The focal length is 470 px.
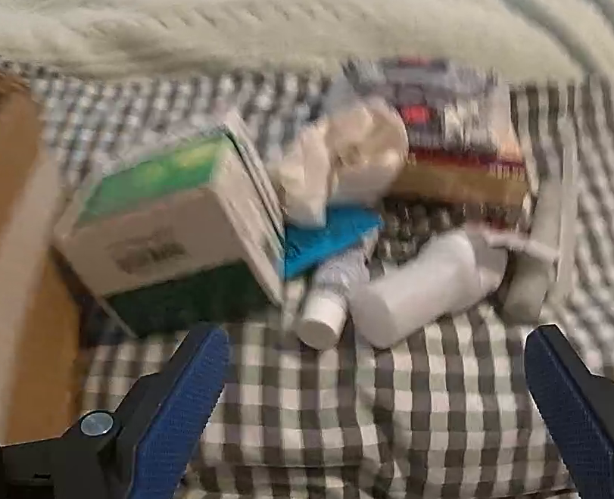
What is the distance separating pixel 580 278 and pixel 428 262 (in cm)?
13.0

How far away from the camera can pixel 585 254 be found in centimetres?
28.6

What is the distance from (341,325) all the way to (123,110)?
26.1 centimetres

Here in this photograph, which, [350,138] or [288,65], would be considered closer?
[350,138]

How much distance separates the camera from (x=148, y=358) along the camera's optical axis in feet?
0.771

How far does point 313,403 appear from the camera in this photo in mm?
215

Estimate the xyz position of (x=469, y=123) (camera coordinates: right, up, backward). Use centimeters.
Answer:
(10.6, 8.2, -28.5)

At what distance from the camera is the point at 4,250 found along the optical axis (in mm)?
162

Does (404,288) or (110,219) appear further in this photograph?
(404,288)

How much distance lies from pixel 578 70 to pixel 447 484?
0.365m

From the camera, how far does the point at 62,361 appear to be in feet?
0.655

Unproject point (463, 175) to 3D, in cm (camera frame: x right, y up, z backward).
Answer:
(9.8, 4.6, -27.9)

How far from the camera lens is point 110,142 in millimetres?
332

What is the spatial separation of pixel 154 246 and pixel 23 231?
63 millimetres

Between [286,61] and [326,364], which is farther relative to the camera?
[286,61]

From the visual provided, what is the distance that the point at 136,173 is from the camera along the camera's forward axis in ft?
0.705

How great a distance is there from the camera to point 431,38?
355mm

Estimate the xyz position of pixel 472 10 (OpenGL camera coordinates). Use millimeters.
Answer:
(159, 235, -394)

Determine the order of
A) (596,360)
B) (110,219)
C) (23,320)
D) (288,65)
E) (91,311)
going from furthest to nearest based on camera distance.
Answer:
(288,65) → (91,311) → (596,360) → (110,219) → (23,320)

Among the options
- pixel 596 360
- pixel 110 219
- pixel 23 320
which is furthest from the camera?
pixel 596 360

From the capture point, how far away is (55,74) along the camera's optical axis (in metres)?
0.371

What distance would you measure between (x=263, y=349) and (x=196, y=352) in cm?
13.0
